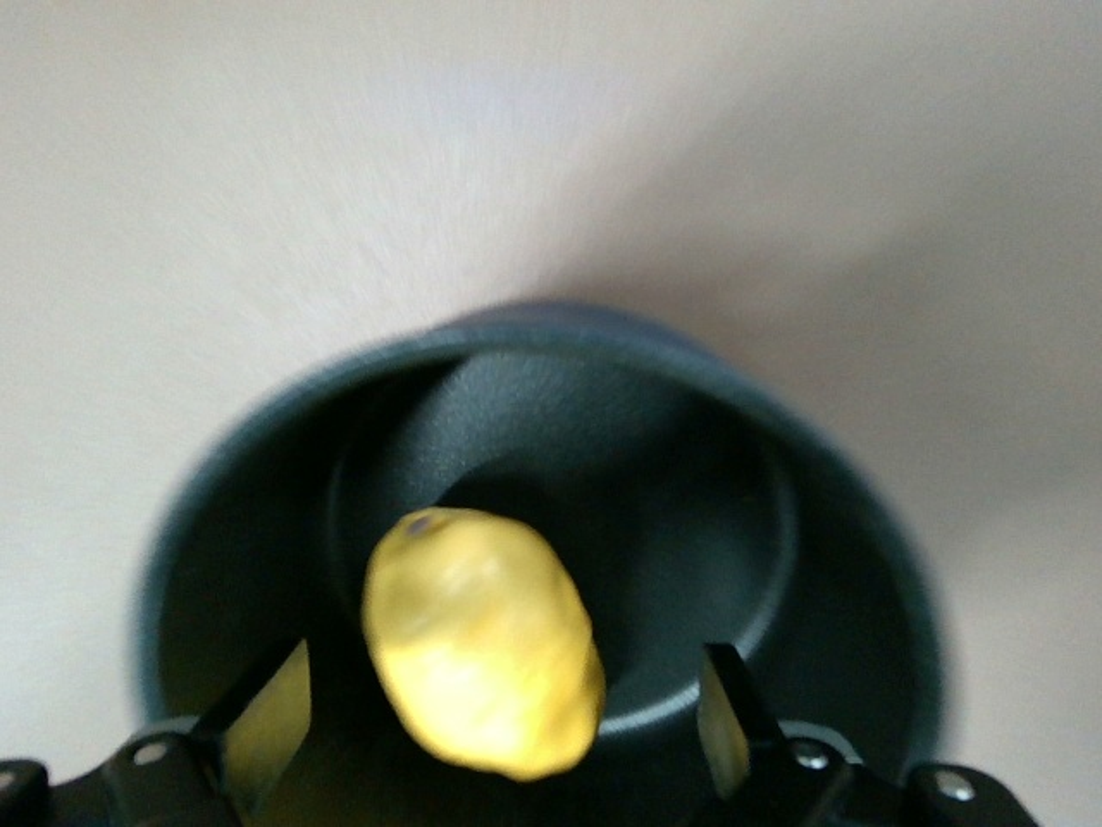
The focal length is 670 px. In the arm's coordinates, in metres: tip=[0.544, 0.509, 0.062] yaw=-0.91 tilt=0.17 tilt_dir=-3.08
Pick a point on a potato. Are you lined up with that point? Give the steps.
Potato: at (484, 640)
Spot straight below the gripper: (517, 636)
Offset right in the picture ≈ -0.008 m
Offset up in the picture ≈ 0.000 m
Picture right, in the arm's axes = (cos(yaw), sin(yaw)) = (cos(-0.91), sin(-0.91)) = (0.614, -0.790)
Picture up, in the arm's axes = (-sin(yaw), cos(yaw)) = (0.790, 0.614)
Move = offset right × picture right + offset up × picture up = -0.008 × (0.614, -0.790) + 0.000 × (0.790, 0.614) = (-0.005, 0.006) m
Goal = tip + move = (0.544, 0.509) + (-0.005, 0.006) = (0.539, 0.515) m
Length of the move = √((-0.005)² + 0.006²) = 0.008 m
Lined up (within 0.02 m)? 0.008 < 0.02, so yes
